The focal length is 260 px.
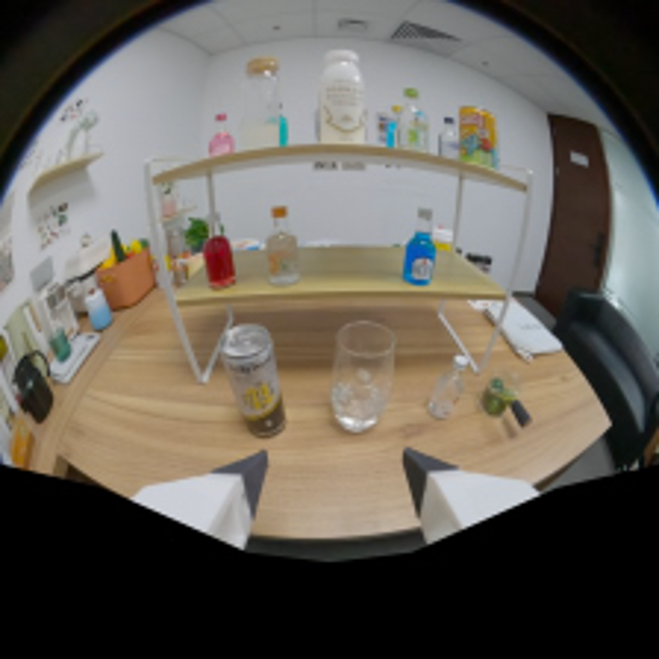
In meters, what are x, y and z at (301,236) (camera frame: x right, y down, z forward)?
(-0.231, -0.777, 2.008)

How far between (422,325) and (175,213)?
1461mm

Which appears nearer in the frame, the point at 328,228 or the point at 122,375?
the point at 122,375

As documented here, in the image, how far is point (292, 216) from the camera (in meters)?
1.91

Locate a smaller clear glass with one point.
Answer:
(448, 392)

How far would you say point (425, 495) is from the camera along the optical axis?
8.8 centimetres

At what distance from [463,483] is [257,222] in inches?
85.15

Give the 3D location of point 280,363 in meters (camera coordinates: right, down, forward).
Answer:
(-0.084, 0.055, 0.435)

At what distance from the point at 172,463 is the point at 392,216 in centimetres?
213.6

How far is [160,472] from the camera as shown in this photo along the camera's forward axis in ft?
0.80

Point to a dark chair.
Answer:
(619, 369)

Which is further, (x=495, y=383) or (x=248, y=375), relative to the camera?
(x=495, y=383)

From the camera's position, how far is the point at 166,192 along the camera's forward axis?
1.08 m

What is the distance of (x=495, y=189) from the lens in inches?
67.91

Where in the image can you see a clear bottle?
[283,248]

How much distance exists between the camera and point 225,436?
1.008 feet

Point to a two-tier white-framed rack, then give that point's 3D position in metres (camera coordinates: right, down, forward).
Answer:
[339,275], at (0.014, -0.077, 0.345)

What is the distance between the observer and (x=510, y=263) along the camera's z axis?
84.29 inches

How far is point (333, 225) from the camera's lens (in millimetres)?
1960

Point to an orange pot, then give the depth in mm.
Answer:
[127,278], 572 mm

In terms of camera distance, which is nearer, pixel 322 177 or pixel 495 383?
pixel 495 383

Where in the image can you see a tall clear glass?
(360, 378)

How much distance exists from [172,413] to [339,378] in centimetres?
27.4
